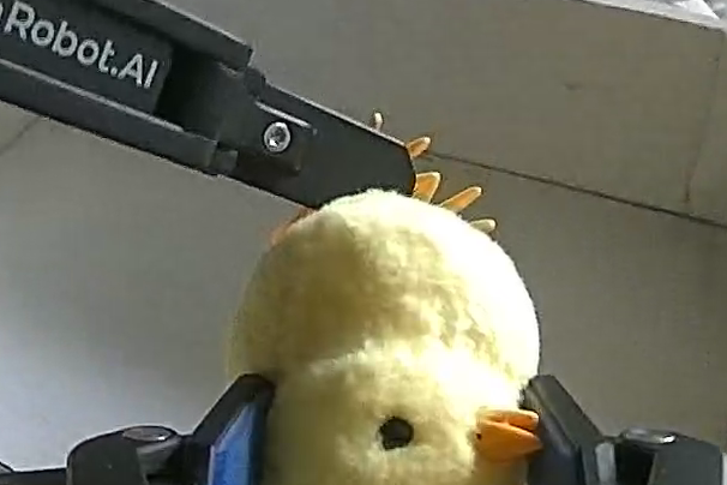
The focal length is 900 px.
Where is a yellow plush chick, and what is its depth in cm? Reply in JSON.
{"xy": [390, 394], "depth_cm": 12.0}
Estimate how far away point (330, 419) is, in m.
0.120
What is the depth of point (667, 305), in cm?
25.2
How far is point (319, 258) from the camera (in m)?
0.132
